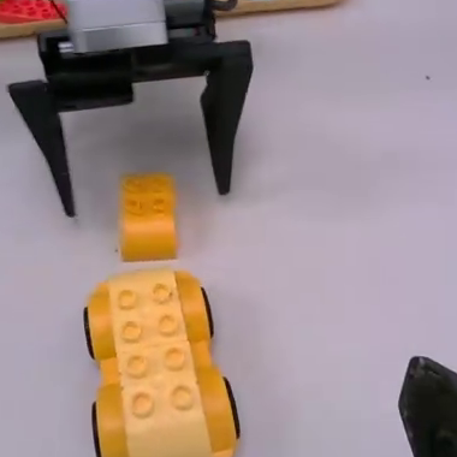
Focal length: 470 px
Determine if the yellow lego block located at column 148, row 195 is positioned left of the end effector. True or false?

true

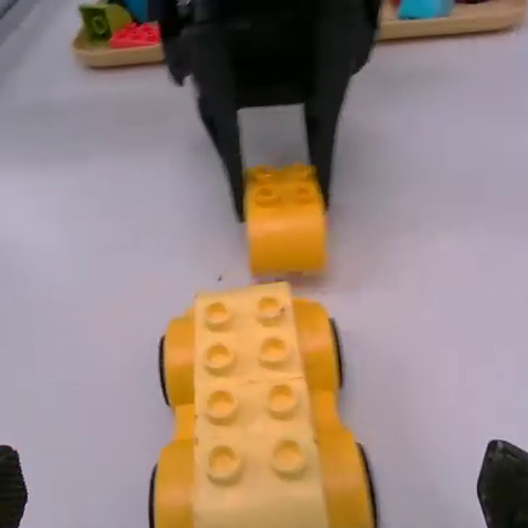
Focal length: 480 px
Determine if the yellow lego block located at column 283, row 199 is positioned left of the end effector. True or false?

false

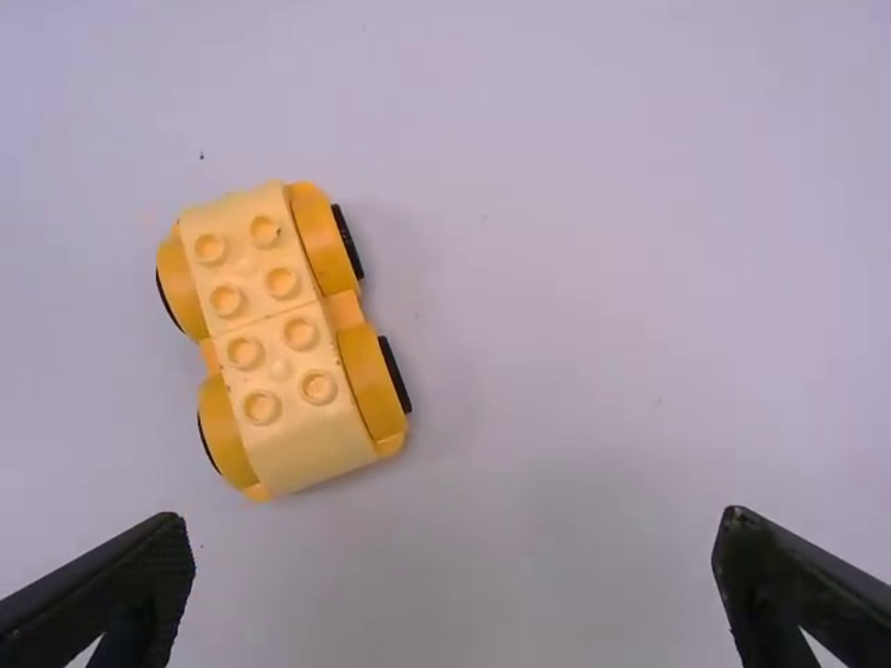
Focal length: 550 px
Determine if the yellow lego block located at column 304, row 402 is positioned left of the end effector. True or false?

true

